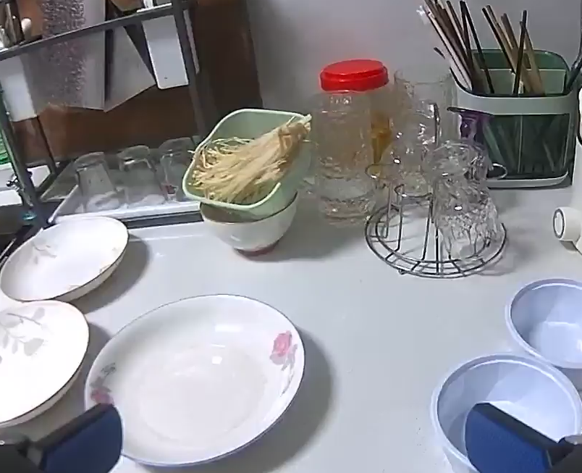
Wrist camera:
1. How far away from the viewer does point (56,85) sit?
Close to 64.7 centimetres.
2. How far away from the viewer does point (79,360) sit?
Close to 50.0 centimetres.
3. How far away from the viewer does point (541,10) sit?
Close to 65.9 centimetres.
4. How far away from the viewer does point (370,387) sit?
Close to 45.4 centimetres.
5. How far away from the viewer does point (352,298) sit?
Close to 55.9 centimetres.
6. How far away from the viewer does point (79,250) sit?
Close to 69.9 centimetres.
